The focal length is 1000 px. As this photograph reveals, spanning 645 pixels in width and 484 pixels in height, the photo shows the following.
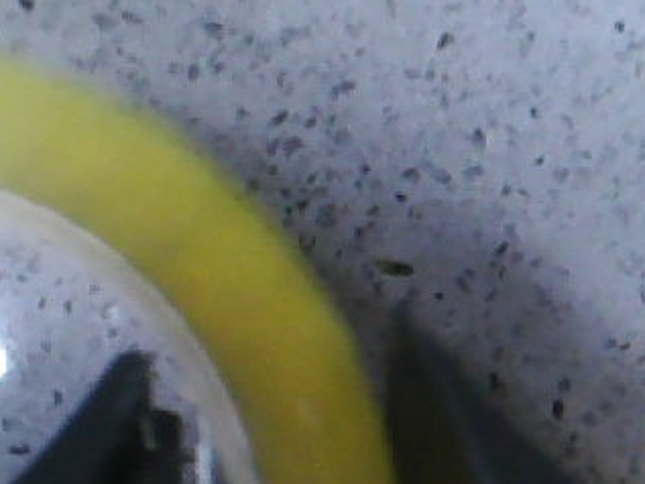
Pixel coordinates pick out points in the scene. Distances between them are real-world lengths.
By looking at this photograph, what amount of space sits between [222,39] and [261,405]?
0.07 m

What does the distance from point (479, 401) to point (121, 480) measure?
35 mm

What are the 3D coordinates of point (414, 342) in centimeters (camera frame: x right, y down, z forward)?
(1.0, 1.1, 11.6)

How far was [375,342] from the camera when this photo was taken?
159 millimetres

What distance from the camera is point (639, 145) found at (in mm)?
168

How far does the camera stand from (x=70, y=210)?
0.10 meters

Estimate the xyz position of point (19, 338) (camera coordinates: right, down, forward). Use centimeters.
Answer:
(-4.5, 1.4, 14.8)

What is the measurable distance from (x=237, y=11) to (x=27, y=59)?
3.3 centimetres

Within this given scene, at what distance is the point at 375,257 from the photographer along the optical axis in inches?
6.25

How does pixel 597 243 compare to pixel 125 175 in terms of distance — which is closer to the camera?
pixel 125 175

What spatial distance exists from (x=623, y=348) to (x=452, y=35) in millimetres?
57

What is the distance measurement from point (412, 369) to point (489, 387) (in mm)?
59

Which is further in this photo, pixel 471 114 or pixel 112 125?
pixel 471 114

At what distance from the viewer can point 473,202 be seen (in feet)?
0.53

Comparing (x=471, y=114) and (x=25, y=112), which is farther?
(x=471, y=114)

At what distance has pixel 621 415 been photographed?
16.8 cm

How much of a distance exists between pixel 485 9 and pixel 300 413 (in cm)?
8.5

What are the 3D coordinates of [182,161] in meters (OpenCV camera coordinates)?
(-0.015, -0.008, 0.104)

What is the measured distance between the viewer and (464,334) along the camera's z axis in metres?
0.16

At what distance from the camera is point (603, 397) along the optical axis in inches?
6.58

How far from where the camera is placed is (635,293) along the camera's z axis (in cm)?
16.8
